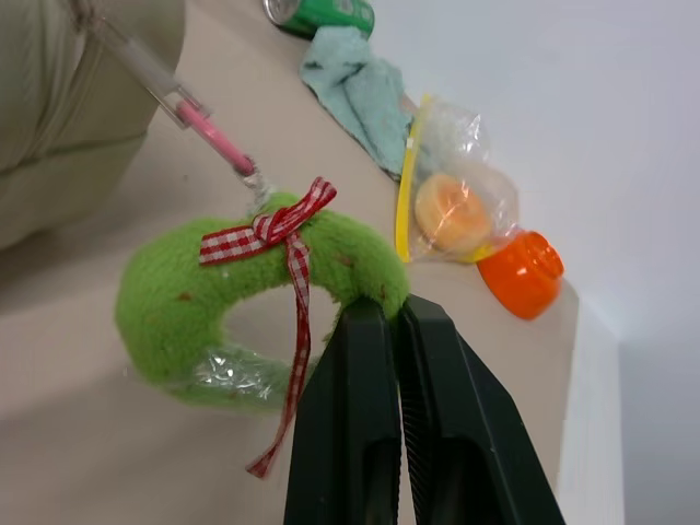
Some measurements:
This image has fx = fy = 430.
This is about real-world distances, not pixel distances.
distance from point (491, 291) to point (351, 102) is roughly 24 cm
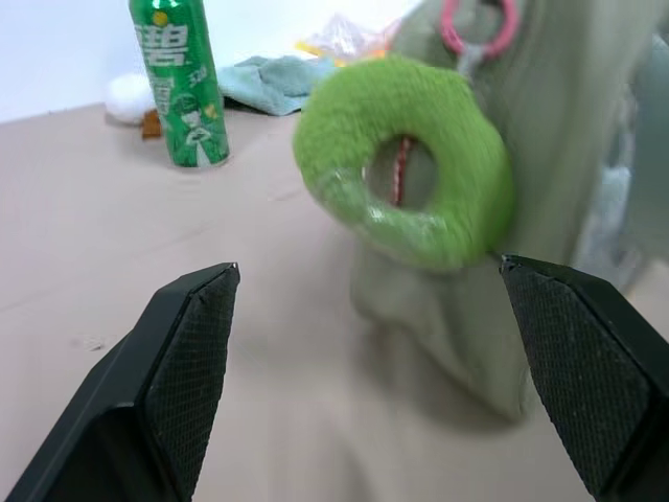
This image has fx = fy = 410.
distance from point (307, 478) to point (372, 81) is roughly 15 cm
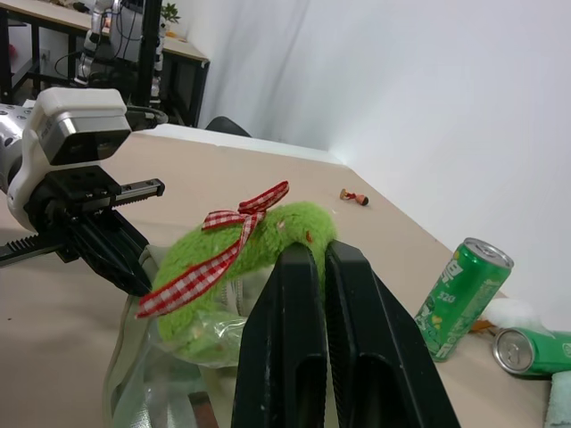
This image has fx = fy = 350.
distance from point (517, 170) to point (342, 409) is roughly 69 cm
